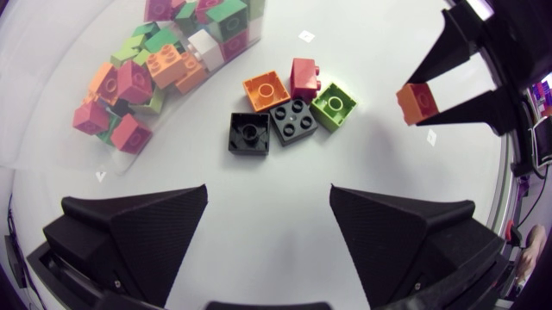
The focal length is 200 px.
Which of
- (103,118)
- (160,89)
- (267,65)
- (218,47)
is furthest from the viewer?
(267,65)

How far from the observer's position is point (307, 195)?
0.163 meters

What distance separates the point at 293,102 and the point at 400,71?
163mm

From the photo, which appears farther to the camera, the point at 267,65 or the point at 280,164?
the point at 267,65

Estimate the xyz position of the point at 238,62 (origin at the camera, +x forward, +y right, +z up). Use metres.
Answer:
(0.196, -0.031, 0.084)

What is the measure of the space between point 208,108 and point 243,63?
6.2cm

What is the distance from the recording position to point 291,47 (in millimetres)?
201

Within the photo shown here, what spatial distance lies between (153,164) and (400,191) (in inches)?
9.89

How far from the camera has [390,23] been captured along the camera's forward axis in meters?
0.219

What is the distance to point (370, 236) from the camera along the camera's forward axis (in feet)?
0.209

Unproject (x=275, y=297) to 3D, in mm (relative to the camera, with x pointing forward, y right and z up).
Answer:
(139, 7, -146)

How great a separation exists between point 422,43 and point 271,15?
9.67 inches

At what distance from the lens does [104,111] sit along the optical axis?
0.100 meters

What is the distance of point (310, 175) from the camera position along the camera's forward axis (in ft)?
0.549

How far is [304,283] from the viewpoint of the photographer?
0.142 m

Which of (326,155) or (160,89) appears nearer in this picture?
(160,89)

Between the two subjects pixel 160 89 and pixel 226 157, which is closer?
pixel 160 89

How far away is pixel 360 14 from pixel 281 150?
0.775 feet

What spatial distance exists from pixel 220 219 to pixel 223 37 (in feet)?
0.530

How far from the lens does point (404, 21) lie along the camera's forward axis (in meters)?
0.224

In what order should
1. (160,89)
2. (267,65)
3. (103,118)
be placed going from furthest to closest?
(267,65), (160,89), (103,118)

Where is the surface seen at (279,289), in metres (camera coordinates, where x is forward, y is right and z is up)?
(0.141, 0.011, -0.137)

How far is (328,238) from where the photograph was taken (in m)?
0.153
